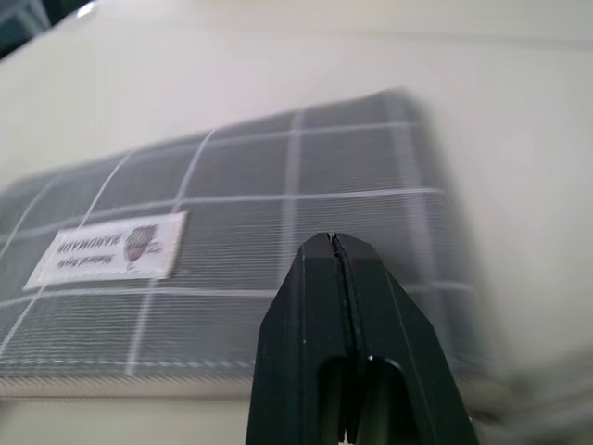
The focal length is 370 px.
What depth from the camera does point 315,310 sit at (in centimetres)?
6.4

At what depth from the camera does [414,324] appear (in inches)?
2.50

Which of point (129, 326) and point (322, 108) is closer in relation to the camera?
point (129, 326)

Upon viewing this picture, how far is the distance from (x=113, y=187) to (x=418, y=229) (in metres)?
0.123

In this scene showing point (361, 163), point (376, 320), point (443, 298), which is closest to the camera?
point (376, 320)

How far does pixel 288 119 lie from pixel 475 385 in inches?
4.51

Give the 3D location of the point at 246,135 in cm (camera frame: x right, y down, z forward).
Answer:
(-1.9, -3.5, 15.0)

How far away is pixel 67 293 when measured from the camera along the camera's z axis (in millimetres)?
116

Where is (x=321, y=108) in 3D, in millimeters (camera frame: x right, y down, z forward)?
(12, -48, 155)

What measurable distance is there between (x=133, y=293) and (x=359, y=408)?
7.6cm

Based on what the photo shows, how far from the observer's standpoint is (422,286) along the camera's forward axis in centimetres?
9.2

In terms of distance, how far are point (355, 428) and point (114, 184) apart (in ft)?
0.450

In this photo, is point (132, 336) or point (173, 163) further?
point (173, 163)

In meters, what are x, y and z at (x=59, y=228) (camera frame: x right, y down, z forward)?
(-0.096, 0.003, 0.149)

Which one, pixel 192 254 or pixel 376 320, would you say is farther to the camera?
pixel 192 254

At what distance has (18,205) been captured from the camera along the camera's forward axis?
174 mm

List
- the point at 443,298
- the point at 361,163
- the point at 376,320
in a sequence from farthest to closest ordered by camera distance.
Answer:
the point at 361,163, the point at 443,298, the point at 376,320

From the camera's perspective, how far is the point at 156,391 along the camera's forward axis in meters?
0.094

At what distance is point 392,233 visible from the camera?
0.343 feet

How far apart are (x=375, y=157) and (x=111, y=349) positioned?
0.100 metres

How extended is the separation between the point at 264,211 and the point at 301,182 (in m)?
0.017

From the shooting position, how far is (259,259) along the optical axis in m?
0.108

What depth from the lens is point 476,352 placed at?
81mm
